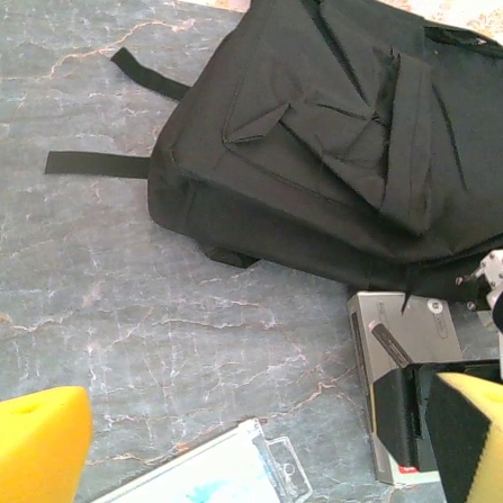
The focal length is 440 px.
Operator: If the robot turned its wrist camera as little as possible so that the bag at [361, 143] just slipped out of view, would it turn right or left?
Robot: left
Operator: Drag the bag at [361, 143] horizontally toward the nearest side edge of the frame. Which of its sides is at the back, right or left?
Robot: left
